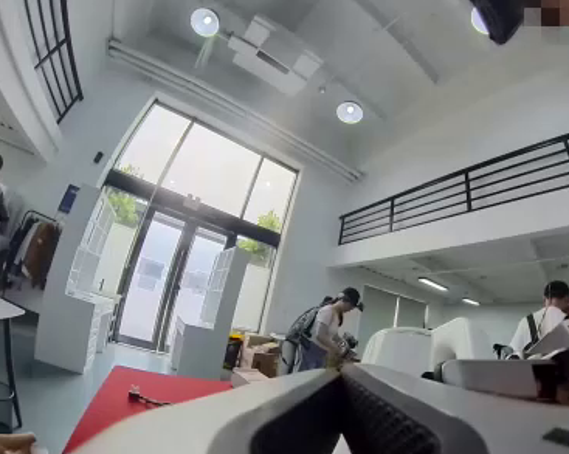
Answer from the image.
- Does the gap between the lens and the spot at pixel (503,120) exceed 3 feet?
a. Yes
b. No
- a. Yes
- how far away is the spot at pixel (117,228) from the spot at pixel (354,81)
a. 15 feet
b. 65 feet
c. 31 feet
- a. 15 feet
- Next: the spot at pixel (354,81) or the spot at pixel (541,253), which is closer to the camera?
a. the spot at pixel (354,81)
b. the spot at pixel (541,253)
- b. the spot at pixel (541,253)
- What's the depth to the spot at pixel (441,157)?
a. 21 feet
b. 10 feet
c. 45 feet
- b. 10 feet
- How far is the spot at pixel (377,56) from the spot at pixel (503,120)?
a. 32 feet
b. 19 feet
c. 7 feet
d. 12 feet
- c. 7 feet
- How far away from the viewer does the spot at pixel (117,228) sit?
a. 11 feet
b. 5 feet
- a. 11 feet
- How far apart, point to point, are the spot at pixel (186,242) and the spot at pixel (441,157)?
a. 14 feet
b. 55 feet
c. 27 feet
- a. 14 feet
